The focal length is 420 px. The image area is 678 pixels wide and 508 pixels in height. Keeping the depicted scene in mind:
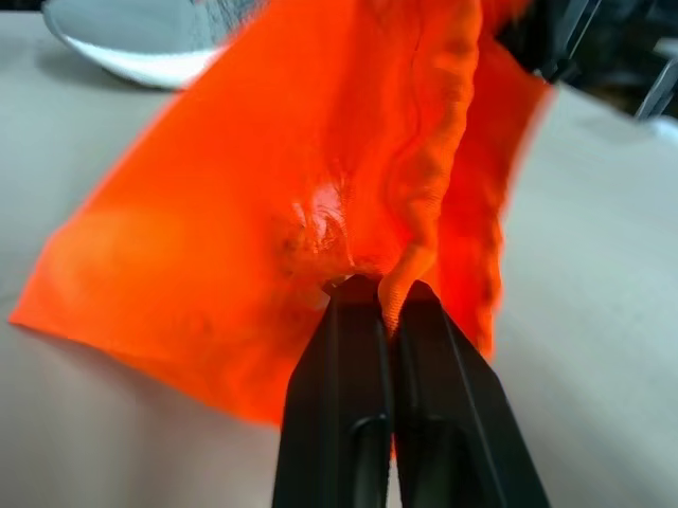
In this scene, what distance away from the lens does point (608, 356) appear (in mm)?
205

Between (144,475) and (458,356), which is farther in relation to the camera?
(144,475)

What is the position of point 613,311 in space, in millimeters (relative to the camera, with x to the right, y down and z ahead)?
(157, 31, 232)

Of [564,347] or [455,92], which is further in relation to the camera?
[564,347]

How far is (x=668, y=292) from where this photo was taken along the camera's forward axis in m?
0.26

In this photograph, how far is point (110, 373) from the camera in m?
0.16

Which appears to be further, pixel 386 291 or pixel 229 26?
pixel 229 26

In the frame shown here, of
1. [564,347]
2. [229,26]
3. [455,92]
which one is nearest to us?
[455,92]

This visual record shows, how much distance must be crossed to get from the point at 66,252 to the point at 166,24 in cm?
23.7

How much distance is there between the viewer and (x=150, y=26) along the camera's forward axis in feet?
1.04

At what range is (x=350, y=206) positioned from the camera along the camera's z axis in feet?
0.39

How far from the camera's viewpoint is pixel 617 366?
0.659 ft

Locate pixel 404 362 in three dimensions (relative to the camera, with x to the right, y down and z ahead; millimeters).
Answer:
(11, 17, 65)

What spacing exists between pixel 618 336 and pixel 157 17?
1.259ft

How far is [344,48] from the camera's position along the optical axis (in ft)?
0.41

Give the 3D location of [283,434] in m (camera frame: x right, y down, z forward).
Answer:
(-0.007, 0.025, 0.059)

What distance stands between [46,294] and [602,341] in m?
0.26

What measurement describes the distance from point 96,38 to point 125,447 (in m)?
0.29

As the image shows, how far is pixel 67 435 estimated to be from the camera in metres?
0.14

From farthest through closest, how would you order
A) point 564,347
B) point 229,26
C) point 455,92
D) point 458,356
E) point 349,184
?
point 229,26
point 564,347
point 349,184
point 455,92
point 458,356

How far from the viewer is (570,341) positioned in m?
0.21

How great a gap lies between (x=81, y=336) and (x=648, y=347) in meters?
0.27

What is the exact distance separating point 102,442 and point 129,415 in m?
0.01
